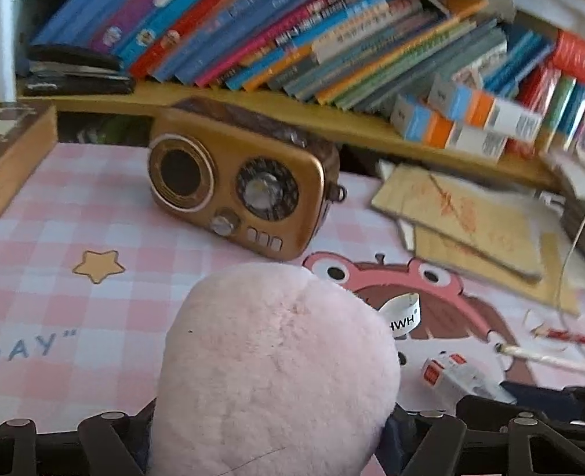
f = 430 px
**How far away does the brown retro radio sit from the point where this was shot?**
0.295 m

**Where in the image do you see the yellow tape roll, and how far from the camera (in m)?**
no yellow tape roll in view

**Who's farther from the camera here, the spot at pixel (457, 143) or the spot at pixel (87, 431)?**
the spot at pixel (457, 143)

